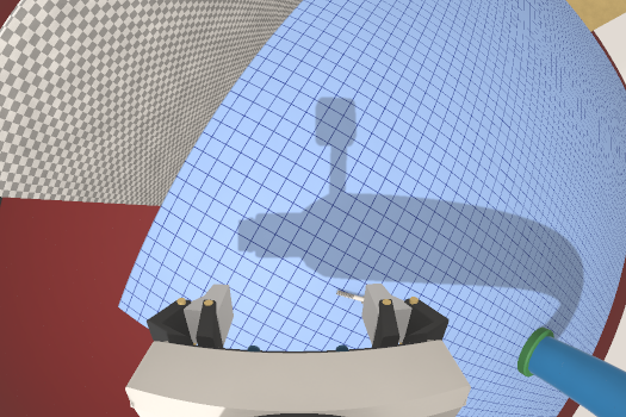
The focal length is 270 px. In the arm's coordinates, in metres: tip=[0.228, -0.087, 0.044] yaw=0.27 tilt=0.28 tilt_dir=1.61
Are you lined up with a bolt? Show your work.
Bolt: at (351, 296)
Going straight down, the gripper lands at: (289, 264)
Gap right in the image: about 0.062 m
Gap up in the image: about -0.034 m
Image right, in the arm's axes = (cos(yaw), sin(yaw)) = (cos(0.27), sin(0.27)) = (0.964, 0.267)
Image up, in the arm's axes = (-sin(yaw), cos(yaw)) = (-0.267, 0.964)
Move = gap right * image right + gap up * image up = 0.062 * (0.964, 0.267) + (-0.034) * (-0.267, 0.964) = (0.069, -0.016) m
New position = tip + move = (0.228, -0.087) + (0.069, -0.016) = (0.297, -0.103) m
Length of the move = sqrt(0.069^2 + (-0.016)^2) = 0.071 m
Lined up (within 0.02 m)? 0.071 >= 0.02, so no
